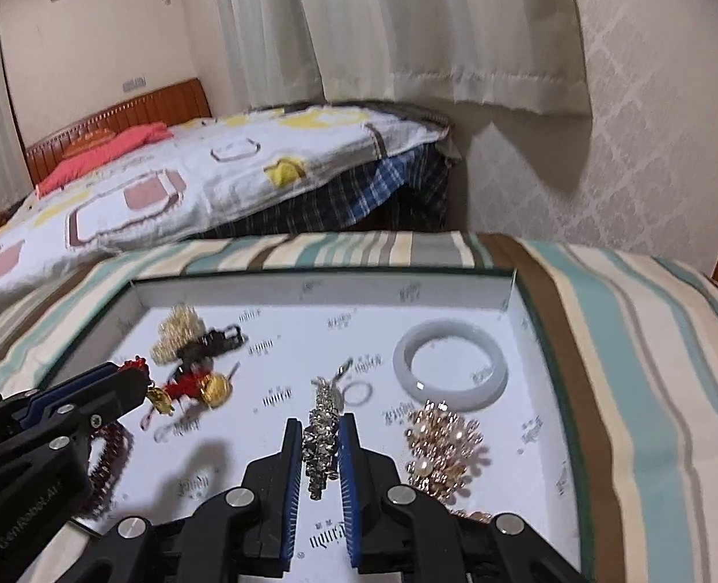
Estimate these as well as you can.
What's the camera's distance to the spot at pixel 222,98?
roughly 203 centimetres
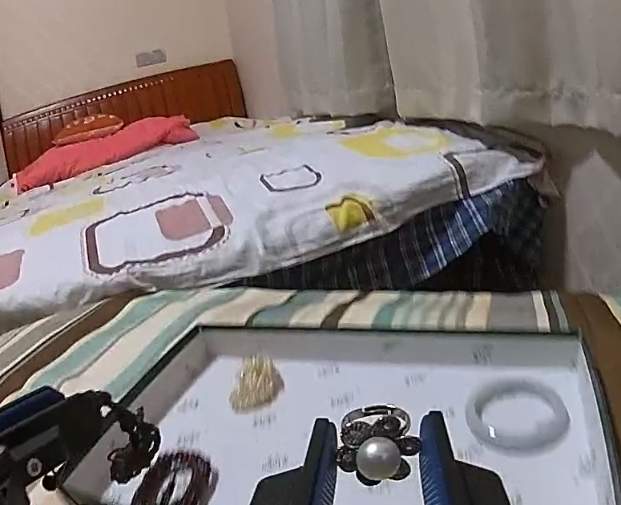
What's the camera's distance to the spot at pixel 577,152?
roughly 88 centimetres
